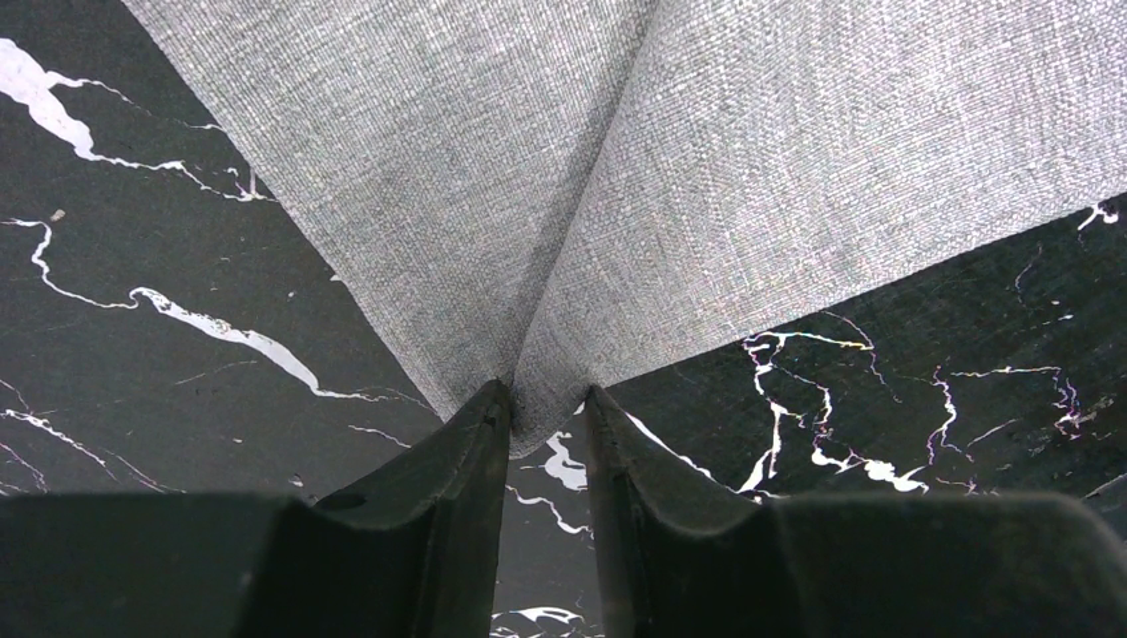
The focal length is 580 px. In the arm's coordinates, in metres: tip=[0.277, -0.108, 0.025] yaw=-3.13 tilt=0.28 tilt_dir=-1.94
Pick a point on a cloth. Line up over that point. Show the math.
Cloth: pixel (593, 182)
Spot straight below the gripper: (543, 392)
Gap right in the image: about 0.011 m
Gap up in the image: about 0.055 m
Image right, in the arm's axes = (cos(yaw), sin(yaw)) = (cos(-3.13), sin(-3.13)) = (-1.000, -0.012)
Image up, in the arm's axes = (-sin(yaw), cos(yaw)) = (0.012, -1.000)
Move = gap right * image right + gap up * image up = 0.011 * (-1.000, -0.012) + 0.055 * (0.012, -1.000) = (-0.010, -0.055) m
Target = tip + move = (0.277, -0.108) + (-0.010, -0.055) = (0.267, -0.163) m
Length of the move = sqrt((-0.010)^2 + (-0.055)^2) = 0.056 m
Lined up before moving (within 0.02 m)? 0.056 >= 0.02, so no
